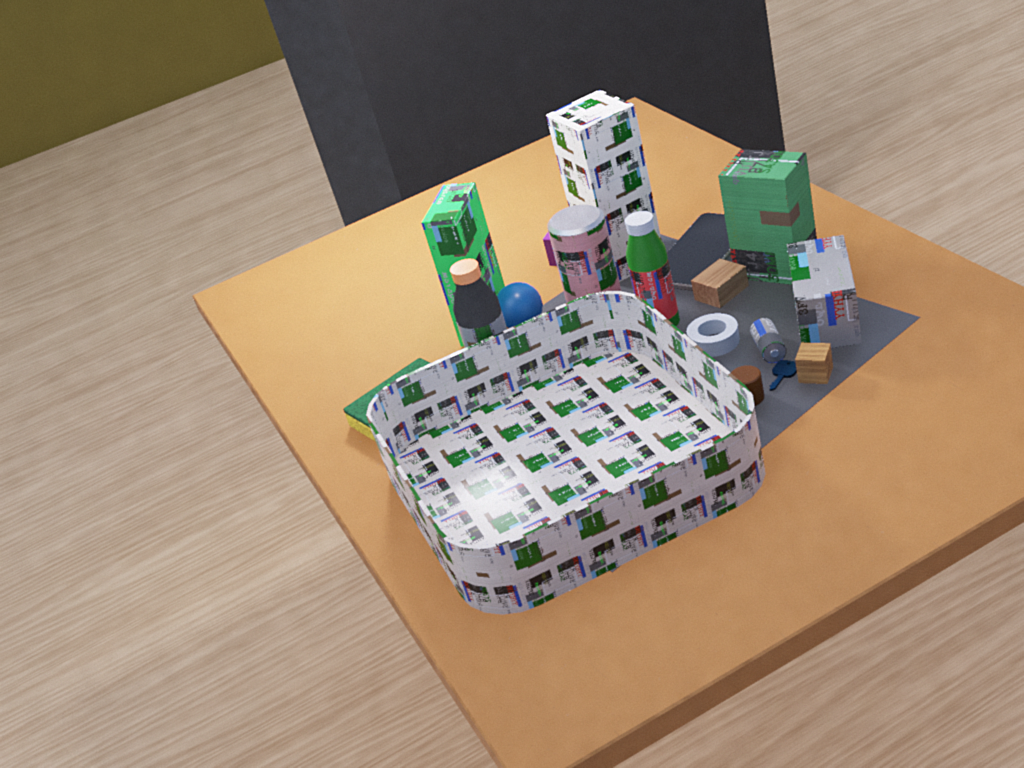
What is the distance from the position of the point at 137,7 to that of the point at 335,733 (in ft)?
10.42

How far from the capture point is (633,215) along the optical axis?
1418 mm

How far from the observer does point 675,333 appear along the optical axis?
1323mm

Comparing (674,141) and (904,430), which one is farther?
(674,141)

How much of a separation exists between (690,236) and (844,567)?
60.4 centimetres

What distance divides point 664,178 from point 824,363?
54.0 cm

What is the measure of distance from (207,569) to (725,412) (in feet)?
4.64

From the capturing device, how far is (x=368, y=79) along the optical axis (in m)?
2.27

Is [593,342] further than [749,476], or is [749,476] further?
[593,342]

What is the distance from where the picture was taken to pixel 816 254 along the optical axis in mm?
1401

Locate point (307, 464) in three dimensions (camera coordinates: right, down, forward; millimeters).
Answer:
(-224, 88, 1428)

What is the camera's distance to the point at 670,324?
4.364ft

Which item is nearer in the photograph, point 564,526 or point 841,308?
point 564,526

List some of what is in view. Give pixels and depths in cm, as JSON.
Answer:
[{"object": "block", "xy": [720, 283], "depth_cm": 147.0}, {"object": "bin", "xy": [566, 447], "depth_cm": 133.6}]

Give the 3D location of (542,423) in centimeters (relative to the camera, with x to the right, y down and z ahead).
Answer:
(3.2, 4.2, 137.9)

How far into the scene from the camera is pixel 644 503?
1.16 metres

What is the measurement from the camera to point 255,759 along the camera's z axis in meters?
2.01

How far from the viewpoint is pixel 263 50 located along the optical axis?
15.278 ft
